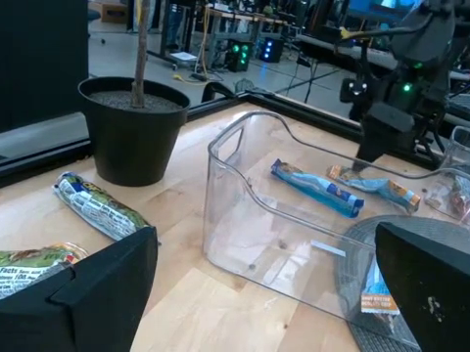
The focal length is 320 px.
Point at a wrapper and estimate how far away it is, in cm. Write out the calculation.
Location: (315, 186)
Edge pixels: (274, 163), (359, 210)
Apparent size = √((359 − 274)² + (210 − 163)²) = 97 px
Physical size ≈ 13.7 cm
Depth = focal length × physical size / apparent size = 320 × 13.7 / 97 = 45.2 cm
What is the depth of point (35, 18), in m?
1.967
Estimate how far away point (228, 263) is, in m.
0.302
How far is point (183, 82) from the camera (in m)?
4.044
